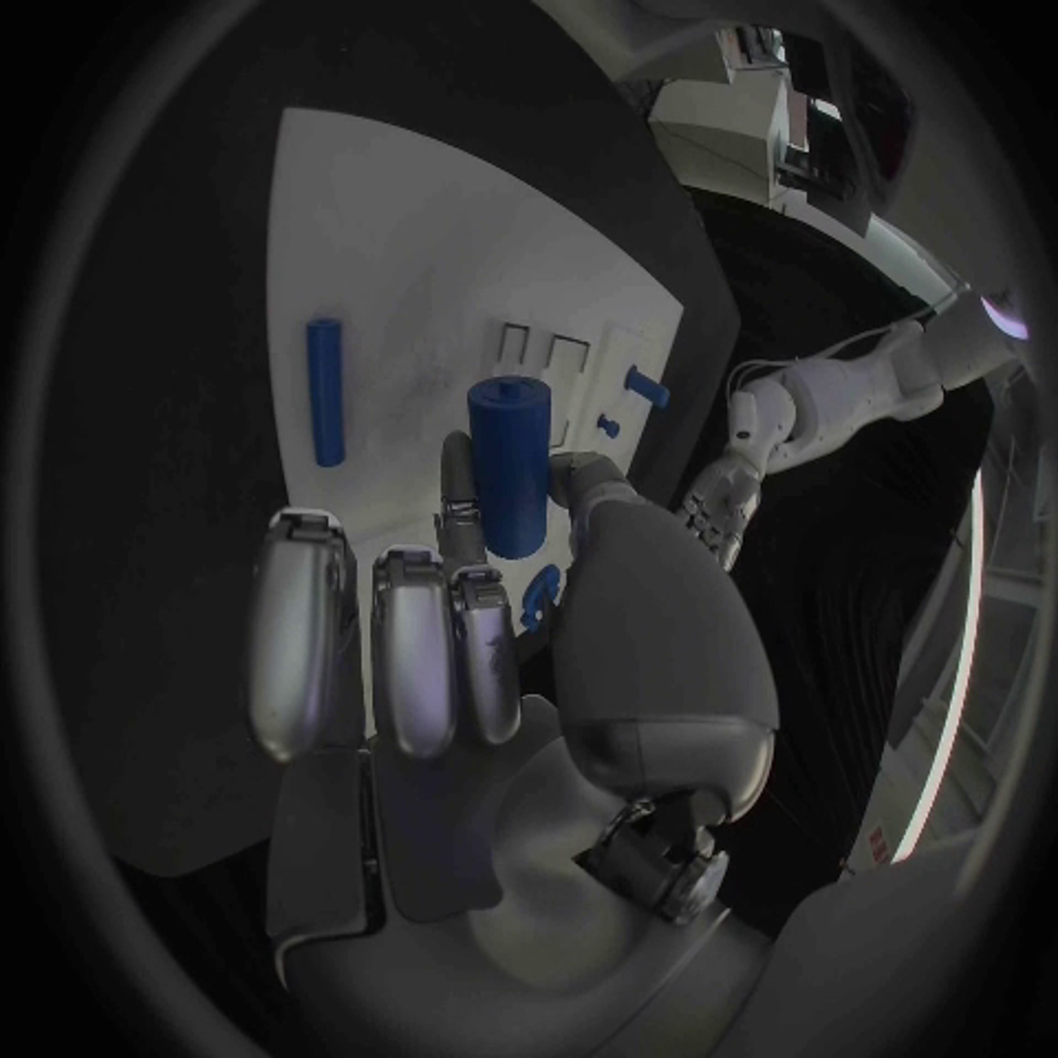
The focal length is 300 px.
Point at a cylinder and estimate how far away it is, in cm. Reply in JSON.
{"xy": [325, 336], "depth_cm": 8.9}
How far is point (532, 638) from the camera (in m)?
0.47
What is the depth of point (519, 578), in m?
0.32
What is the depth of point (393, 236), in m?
0.10
